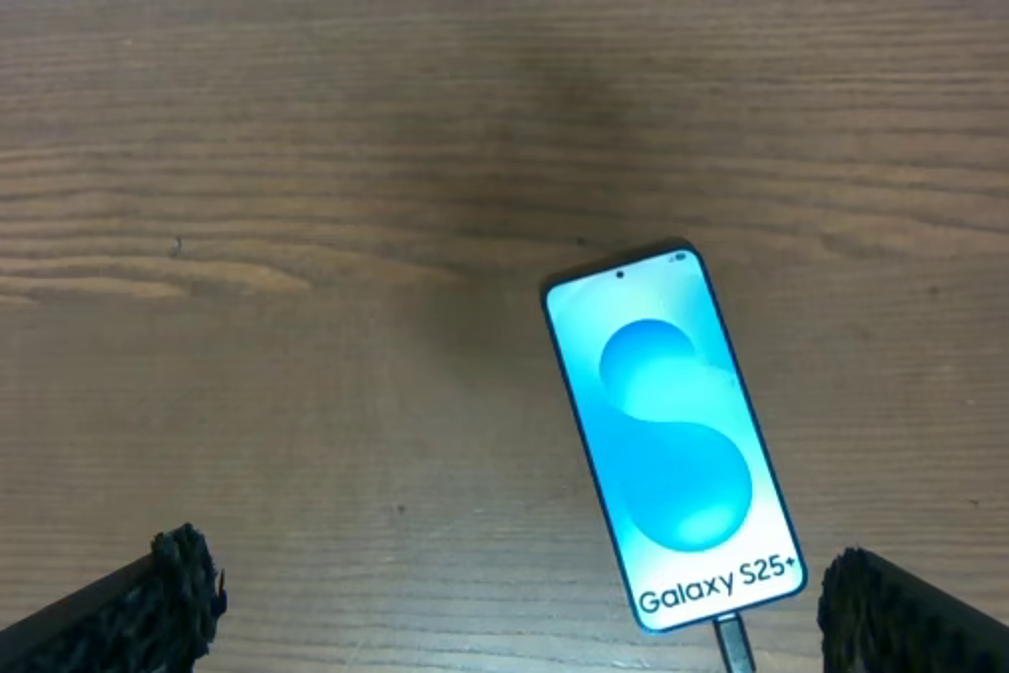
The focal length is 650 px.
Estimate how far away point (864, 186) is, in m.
0.31
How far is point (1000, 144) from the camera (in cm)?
30.6
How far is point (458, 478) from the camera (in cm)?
29.3
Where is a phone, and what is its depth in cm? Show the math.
Pixel: (665, 419)
Edge pixels: (589, 459), (753, 411)
Size in pixels = √((753 − 589)² + (459 − 411)²) = 171 px
Real size ≈ 7.4 cm
Depth = focal length × real size ÷ size in pixels = 650 × 7.4 ÷ 171 = 28.1 cm
